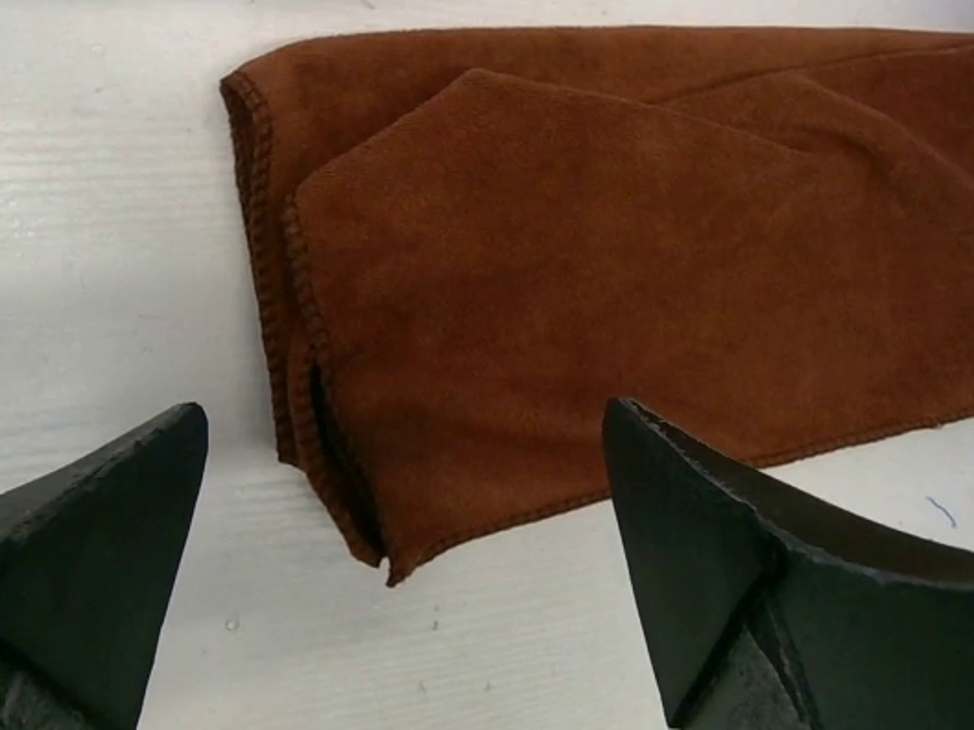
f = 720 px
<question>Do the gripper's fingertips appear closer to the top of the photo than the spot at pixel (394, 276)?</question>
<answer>no</answer>
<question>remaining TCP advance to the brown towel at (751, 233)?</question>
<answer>0.103 metres</answer>
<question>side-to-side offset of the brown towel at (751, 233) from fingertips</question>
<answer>0.117 metres right</answer>
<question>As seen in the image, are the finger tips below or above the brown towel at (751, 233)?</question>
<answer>below</answer>
